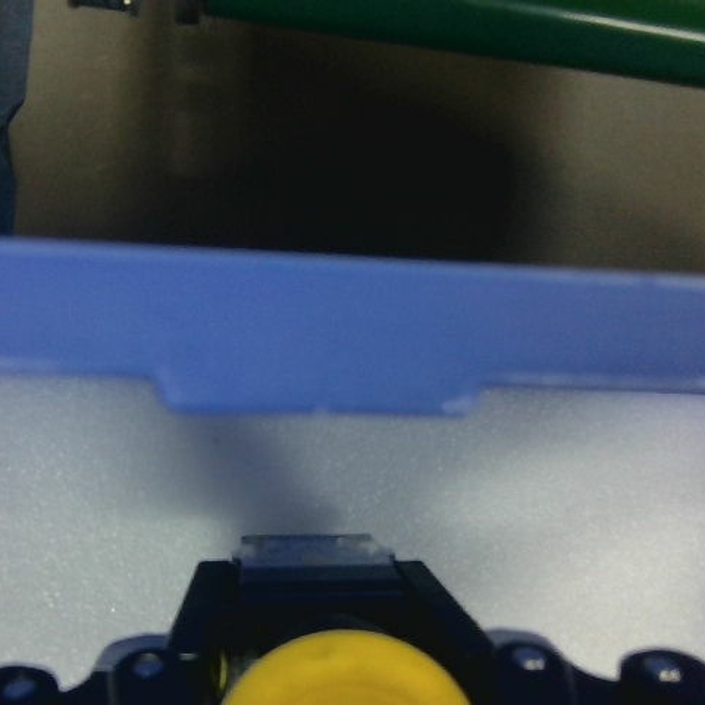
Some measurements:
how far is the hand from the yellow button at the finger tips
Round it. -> ~7 cm
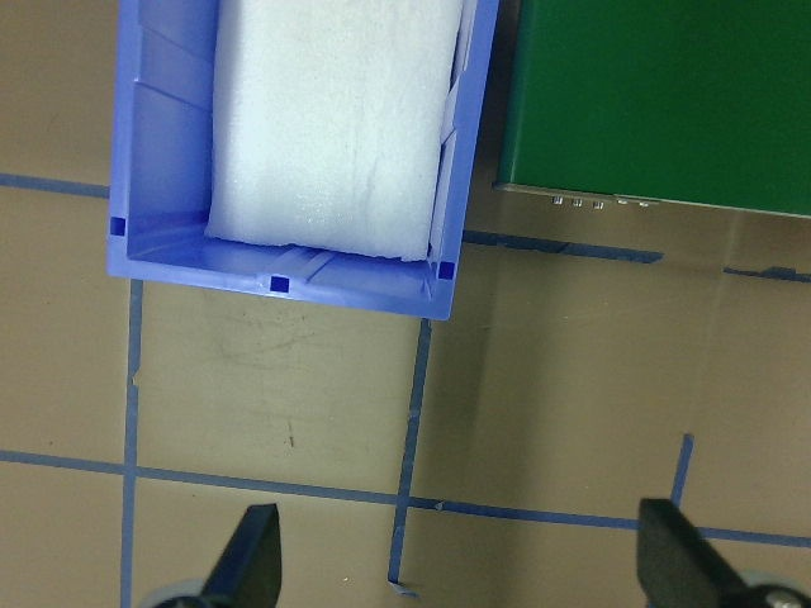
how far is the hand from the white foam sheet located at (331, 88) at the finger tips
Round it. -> ~34 cm
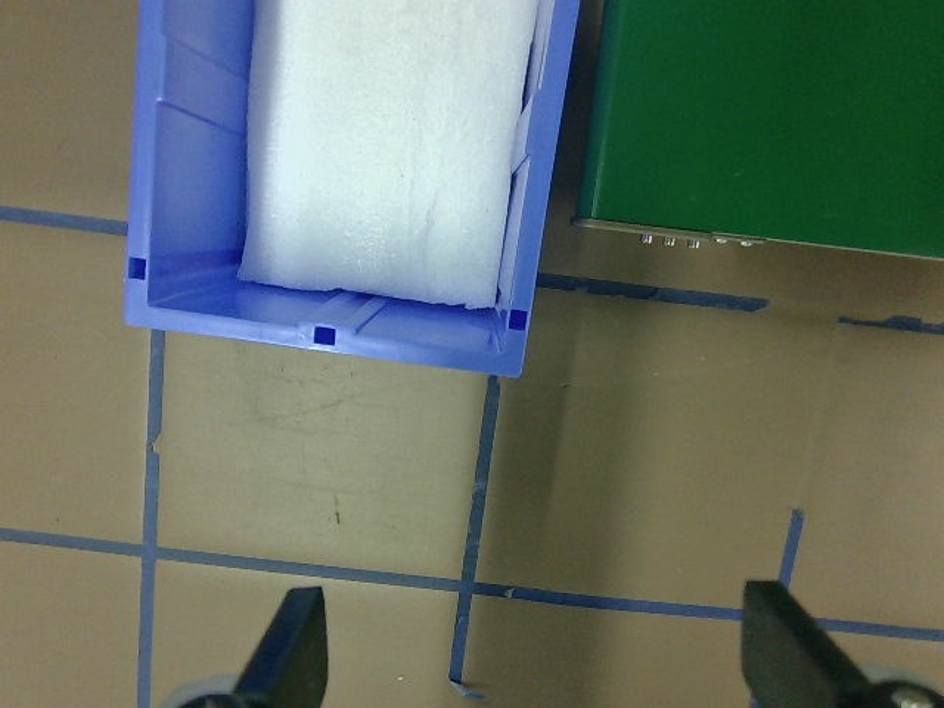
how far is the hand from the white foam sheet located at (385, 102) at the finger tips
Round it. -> ~34 cm
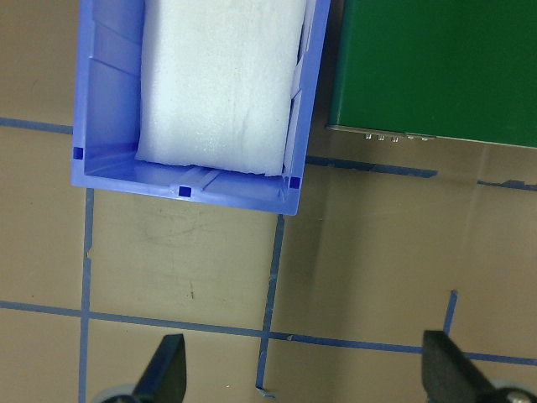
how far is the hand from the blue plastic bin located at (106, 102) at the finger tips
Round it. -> ~30 cm
